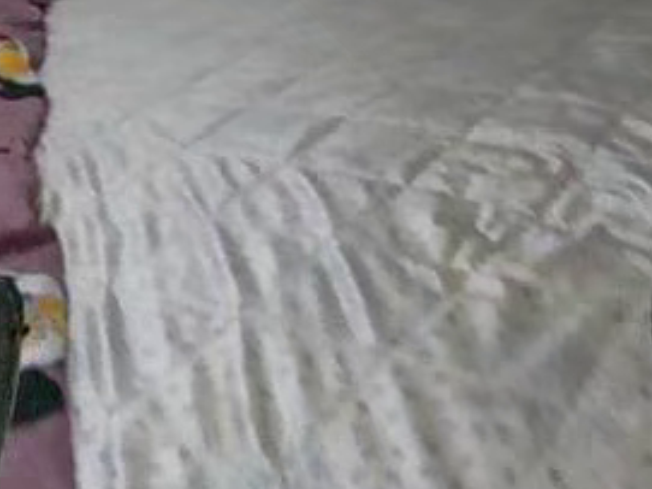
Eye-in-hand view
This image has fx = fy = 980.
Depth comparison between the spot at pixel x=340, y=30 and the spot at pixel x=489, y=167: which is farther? spot at pixel x=340, y=30
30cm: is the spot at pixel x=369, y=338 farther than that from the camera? Yes.
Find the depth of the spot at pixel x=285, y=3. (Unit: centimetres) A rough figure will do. 111
